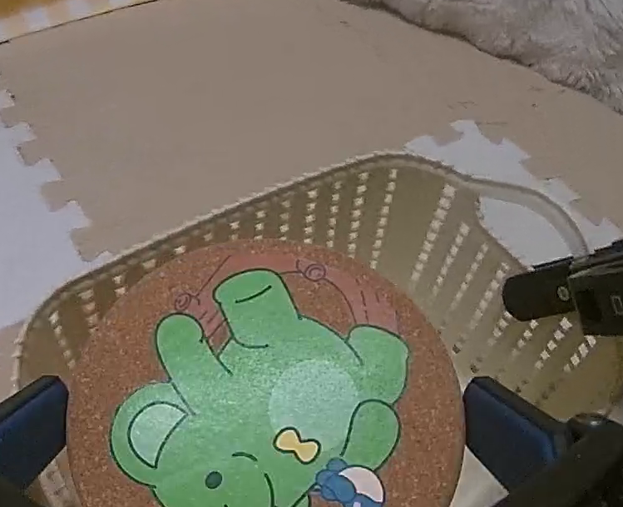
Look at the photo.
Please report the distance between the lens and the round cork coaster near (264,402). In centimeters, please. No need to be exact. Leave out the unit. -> 14
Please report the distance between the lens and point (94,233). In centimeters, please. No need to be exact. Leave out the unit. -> 33
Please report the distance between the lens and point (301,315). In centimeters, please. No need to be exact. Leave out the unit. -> 15
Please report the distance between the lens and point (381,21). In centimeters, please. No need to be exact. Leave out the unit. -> 53
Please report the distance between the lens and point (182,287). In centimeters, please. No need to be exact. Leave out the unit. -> 15
